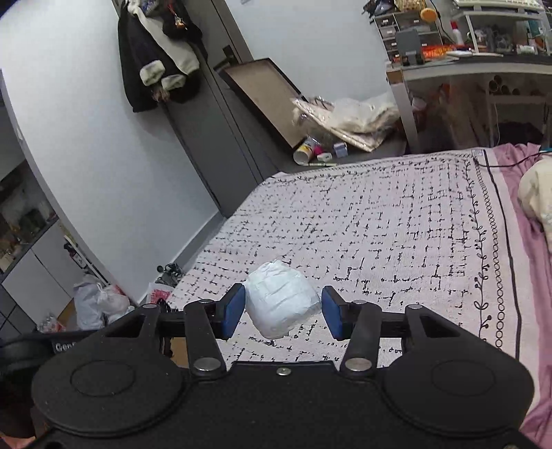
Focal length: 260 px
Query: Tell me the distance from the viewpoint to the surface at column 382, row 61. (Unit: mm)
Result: Its depth is about 814 mm.
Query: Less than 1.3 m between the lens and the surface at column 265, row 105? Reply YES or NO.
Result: YES
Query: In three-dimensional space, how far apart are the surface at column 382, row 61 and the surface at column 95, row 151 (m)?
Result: Around 1.452 m.
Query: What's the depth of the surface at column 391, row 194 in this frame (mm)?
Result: Approximately 495 mm.
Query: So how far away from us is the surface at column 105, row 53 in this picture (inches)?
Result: Roughly 38.6 in.
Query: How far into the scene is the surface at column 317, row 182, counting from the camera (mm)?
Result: 663 mm from the camera.
